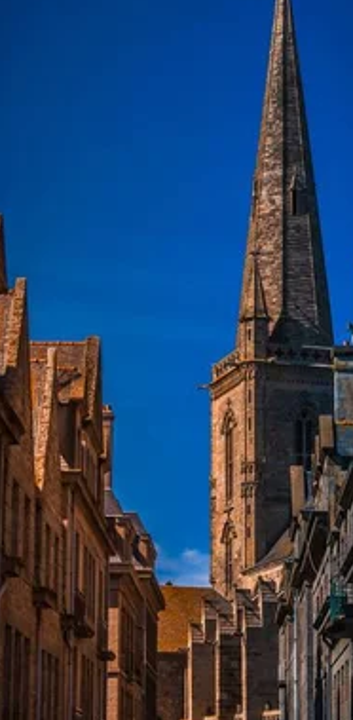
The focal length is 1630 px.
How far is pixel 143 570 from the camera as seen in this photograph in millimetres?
57946

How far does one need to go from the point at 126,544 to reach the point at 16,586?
2627 cm

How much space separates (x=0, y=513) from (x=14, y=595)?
2285 mm

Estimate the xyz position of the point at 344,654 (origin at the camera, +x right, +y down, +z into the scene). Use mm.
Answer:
(3425, 5994, 32999)

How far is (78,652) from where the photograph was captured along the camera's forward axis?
34299mm

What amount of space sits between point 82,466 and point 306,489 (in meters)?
30.5

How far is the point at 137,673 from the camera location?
5530cm

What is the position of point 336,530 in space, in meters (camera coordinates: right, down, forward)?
(3.49, 3.72, 35.35)

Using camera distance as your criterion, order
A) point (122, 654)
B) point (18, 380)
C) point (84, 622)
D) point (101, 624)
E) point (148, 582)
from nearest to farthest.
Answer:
point (18, 380)
point (84, 622)
point (101, 624)
point (122, 654)
point (148, 582)

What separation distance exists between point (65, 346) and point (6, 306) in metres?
11.8

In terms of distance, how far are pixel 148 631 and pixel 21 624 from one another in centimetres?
3956

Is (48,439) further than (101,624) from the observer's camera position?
No

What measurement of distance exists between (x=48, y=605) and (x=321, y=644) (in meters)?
14.8

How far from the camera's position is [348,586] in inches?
1214

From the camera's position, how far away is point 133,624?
53825 millimetres

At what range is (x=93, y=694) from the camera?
125ft

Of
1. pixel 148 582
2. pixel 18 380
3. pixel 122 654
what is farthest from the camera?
pixel 148 582

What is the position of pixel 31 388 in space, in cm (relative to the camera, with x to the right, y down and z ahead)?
(-254, 50, 2849)

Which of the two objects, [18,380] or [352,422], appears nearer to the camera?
[18,380]

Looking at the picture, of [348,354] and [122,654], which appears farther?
[122,654]

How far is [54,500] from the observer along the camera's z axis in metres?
30.0

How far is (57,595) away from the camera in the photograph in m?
30.2

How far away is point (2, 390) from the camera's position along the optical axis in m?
23.2
